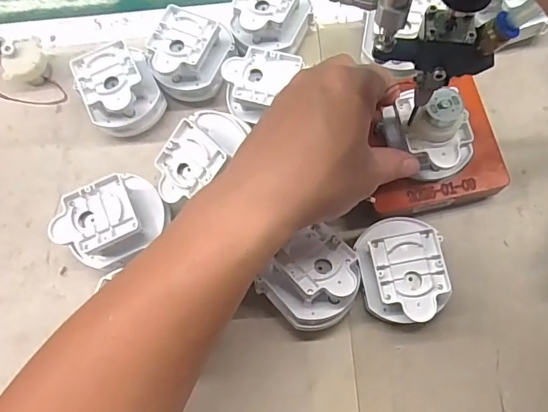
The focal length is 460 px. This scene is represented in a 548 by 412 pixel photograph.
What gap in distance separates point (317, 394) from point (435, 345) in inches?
3.51

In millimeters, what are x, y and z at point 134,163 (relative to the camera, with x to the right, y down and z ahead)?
(-113, -35, 378)

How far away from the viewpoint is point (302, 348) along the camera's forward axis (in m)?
0.323

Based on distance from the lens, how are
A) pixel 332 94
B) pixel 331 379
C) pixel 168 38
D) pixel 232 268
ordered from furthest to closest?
pixel 168 38 → pixel 331 379 → pixel 332 94 → pixel 232 268

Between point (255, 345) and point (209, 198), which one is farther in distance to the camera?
point (255, 345)

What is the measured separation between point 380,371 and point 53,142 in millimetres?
316

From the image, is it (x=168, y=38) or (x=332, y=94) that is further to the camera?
(x=168, y=38)

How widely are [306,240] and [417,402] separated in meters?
0.136

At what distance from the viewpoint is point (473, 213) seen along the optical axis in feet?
1.107

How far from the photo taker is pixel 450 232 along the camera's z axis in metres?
0.338

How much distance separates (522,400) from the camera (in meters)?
0.299

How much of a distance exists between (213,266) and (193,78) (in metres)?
0.208

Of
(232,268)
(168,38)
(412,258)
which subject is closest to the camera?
(232,268)

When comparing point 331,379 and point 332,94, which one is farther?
point 331,379

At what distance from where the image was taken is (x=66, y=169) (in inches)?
14.95

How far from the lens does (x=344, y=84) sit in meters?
0.238

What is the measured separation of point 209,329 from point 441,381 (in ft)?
0.595

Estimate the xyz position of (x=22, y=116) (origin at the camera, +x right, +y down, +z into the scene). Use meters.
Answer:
(-0.212, -0.076, 0.398)

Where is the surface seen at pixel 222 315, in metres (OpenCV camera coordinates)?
(-0.025, 0.053, 0.224)

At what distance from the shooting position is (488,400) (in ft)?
0.989

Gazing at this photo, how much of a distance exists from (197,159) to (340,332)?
0.516ft

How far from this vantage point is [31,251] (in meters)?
0.362

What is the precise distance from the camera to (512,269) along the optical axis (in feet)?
1.068
